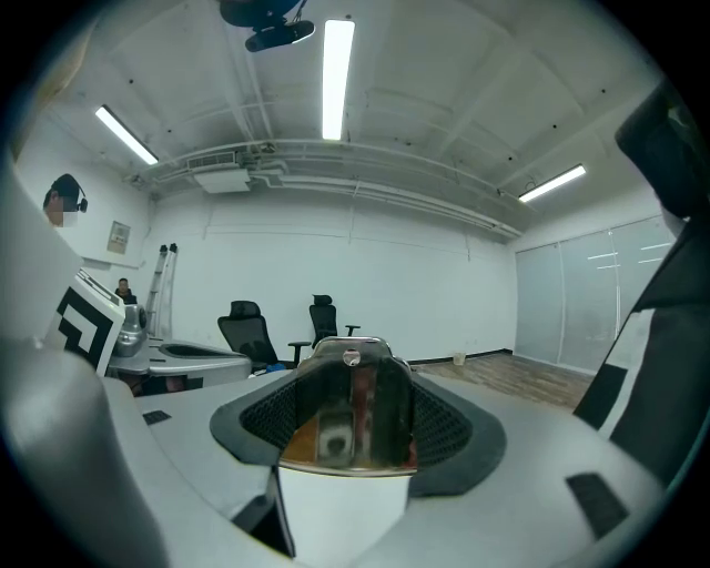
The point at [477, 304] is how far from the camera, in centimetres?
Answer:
approximately 316.2 centimetres
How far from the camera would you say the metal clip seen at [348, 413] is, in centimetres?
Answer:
approximately 8.5 centimetres
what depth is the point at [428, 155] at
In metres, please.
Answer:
approximately 2.452 metres
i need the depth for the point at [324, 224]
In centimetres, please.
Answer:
approximately 263.5 centimetres
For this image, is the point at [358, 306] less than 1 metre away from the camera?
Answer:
nope
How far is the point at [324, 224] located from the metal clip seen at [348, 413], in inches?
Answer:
approximately 111.8 inches
